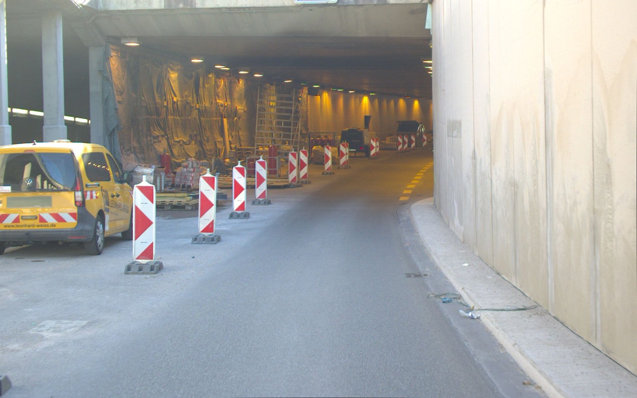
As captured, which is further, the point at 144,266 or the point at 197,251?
the point at 197,251

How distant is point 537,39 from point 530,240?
2.21 m

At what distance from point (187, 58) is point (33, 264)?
24.1 m

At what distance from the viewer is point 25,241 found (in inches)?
682

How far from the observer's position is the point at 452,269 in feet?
51.6

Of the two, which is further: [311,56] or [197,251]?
[311,56]

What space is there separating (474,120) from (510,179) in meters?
4.31

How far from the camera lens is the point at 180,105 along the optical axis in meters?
39.0

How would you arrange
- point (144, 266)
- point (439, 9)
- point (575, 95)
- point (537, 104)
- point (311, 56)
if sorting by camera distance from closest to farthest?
point (575, 95) → point (537, 104) → point (144, 266) → point (439, 9) → point (311, 56)

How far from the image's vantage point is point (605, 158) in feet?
27.6

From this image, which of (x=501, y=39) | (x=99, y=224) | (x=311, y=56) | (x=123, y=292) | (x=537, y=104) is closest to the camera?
(x=537, y=104)

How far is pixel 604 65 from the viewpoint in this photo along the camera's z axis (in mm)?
8416

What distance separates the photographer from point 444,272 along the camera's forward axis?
15.4 meters

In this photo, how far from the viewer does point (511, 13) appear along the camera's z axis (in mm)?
13273

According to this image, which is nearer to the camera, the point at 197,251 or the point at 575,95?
the point at 575,95

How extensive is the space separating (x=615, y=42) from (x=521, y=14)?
4.34m

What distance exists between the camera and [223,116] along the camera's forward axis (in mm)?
46379

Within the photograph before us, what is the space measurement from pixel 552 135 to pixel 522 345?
237 cm

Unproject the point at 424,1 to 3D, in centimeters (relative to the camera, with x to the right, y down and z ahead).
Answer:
(268, -478, 2826)

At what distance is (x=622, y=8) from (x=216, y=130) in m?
37.7

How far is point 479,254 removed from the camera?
17.0 metres

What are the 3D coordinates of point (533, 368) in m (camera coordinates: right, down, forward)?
(1.62, 1.29, 8.50)

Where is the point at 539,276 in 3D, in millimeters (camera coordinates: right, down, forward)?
(2298, 831, 11680)
